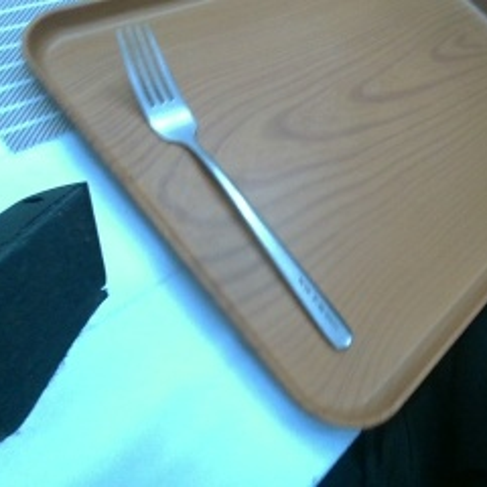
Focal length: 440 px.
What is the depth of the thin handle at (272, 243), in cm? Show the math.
Physical size ≈ 12.4 cm
Endpoints: (204, 149), (348, 348)
Size in pixels = √((348 − 204)² + (348 − 149)²) = 246 px
Distance from the camera = focal length × physical size / size in pixels = 440 × 12.4 / 246 = 22.2 cm
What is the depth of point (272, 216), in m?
0.227
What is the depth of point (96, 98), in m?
0.228
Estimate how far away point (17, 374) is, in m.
0.068
